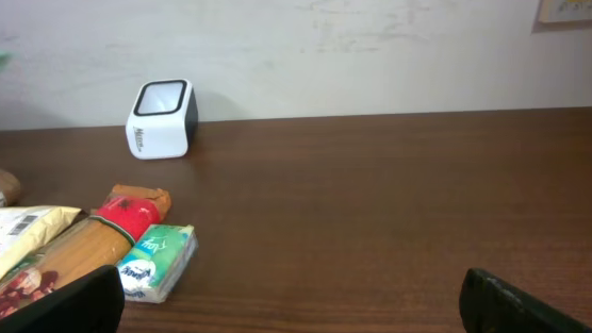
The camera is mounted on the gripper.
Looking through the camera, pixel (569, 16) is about 20.5 inches away.
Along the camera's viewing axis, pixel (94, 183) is 19.1 inches out.
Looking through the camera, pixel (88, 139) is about 24.2 inches away.
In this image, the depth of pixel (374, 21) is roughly 21.4 inches.
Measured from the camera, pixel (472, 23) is 21.1 inches away.
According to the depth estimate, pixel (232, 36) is 22.3 inches from the camera.
